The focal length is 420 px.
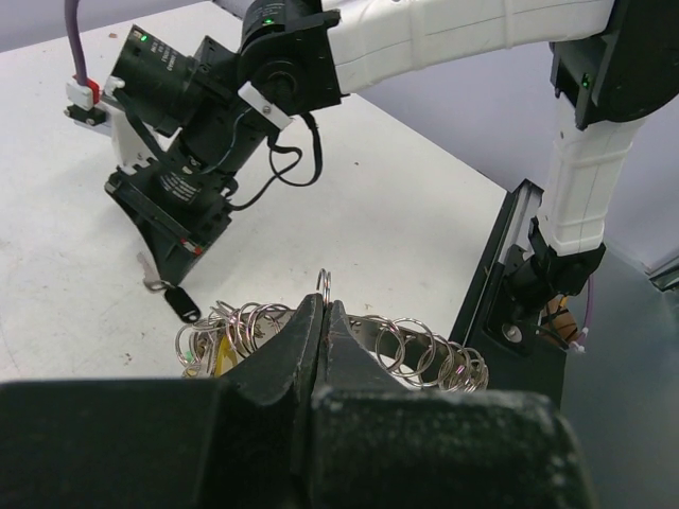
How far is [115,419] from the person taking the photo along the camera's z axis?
0.032 m

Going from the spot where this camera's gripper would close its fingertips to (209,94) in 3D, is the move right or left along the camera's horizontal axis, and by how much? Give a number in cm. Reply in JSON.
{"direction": "left", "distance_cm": 8.7}

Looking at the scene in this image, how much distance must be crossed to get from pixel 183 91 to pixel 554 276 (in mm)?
463

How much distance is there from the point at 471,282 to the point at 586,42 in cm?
35.0

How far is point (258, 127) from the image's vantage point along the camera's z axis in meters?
0.310

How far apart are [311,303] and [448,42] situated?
0.761 feet

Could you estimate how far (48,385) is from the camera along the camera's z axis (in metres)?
0.034

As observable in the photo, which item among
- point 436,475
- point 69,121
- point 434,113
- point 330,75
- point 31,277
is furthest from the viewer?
point 434,113

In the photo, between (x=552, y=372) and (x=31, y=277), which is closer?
(x=31, y=277)

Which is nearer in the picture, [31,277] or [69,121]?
[31,277]

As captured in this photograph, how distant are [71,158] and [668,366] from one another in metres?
0.881

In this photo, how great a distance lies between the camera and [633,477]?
0.489 metres

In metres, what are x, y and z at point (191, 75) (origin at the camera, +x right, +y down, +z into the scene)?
(-0.102, -0.129, 0.290)

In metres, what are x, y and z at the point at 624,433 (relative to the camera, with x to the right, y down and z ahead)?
(0.366, 0.222, 0.525)

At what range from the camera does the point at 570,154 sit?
38.3cm

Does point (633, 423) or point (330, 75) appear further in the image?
point (633, 423)

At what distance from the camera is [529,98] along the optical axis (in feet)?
2.338

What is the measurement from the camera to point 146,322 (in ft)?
1.322

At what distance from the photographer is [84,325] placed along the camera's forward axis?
0.382m

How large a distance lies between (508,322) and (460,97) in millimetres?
435

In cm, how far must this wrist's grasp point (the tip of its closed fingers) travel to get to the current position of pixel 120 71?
23.7

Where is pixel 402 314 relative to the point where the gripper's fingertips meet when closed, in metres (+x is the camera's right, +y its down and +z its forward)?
(0.086, 0.051, 0.368)

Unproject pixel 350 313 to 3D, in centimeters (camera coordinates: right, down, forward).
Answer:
(1.6, 6.3, 49.1)

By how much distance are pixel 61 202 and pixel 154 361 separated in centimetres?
21.2

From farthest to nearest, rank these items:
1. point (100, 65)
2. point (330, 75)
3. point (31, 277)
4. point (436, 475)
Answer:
1. point (100, 65)
2. point (31, 277)
3. point (330, 75)
4. point (436, 475)

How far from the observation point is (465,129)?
2.611 ft

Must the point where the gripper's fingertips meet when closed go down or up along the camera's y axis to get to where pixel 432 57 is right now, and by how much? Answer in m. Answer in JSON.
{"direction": "up", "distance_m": 0.156}
